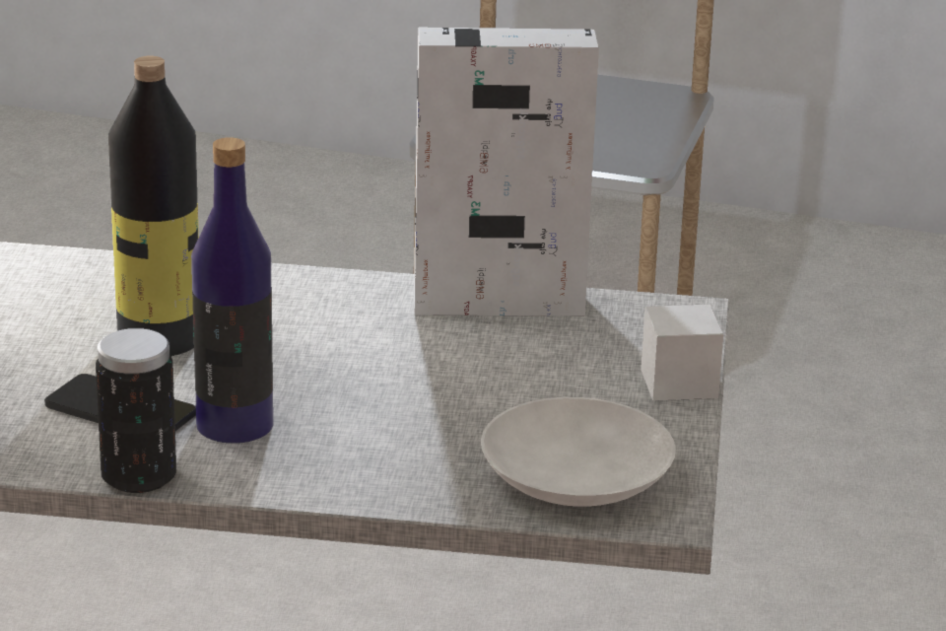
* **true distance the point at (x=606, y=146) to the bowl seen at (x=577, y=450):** 5 ft.
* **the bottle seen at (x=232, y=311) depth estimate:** 8 ft.
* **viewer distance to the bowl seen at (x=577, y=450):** 8 ft.
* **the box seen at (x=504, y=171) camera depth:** 9 ft.
